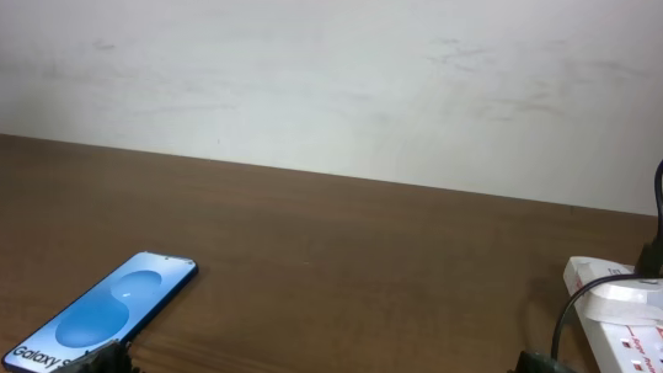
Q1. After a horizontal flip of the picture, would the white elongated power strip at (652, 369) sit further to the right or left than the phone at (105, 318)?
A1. Left

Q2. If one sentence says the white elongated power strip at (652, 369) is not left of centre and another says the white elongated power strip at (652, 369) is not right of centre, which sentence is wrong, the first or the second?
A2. The second

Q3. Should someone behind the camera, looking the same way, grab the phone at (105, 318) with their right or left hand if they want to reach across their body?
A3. Right

